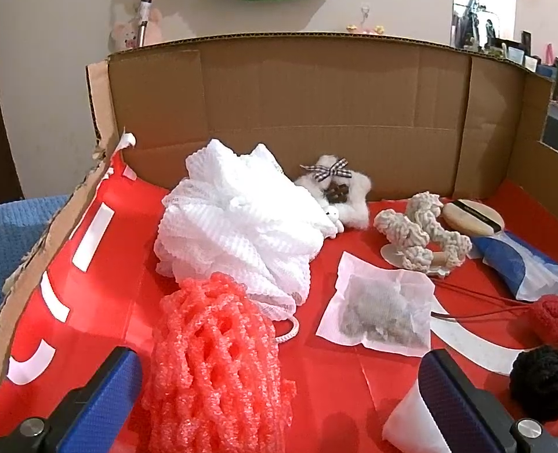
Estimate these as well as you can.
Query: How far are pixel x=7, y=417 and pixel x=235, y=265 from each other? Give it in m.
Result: around 0.123 m
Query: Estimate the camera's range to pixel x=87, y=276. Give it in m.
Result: around 0.167 m
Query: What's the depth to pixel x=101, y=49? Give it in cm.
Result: around 103.4 cm
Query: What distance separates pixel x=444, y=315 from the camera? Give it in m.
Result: around 0.183 m
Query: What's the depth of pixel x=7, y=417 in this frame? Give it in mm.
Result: around 82 mm
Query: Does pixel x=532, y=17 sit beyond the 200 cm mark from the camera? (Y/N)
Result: N
